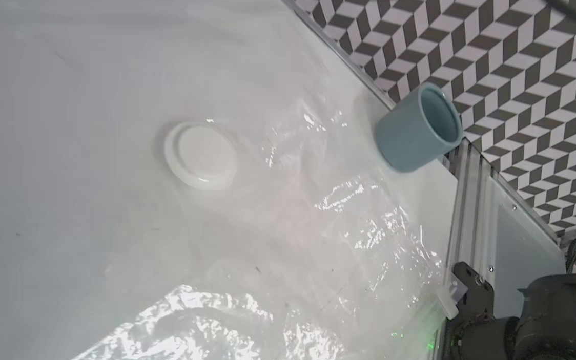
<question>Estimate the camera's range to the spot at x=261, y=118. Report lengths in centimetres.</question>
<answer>Roughly 34.0 cm from the viewpoint.</answer>
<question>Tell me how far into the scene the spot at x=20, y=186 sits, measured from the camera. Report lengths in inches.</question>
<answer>8.6 in, roughly.</answer>
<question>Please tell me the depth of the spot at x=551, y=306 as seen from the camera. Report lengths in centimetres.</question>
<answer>27.5 cm.</answer>
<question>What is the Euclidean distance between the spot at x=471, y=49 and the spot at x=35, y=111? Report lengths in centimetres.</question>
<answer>approx 47.0 cm</answer>
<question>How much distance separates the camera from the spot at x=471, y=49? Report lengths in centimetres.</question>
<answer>It's 44.2 cm away.</answer>
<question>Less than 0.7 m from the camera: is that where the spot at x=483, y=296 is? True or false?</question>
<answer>true</answer>
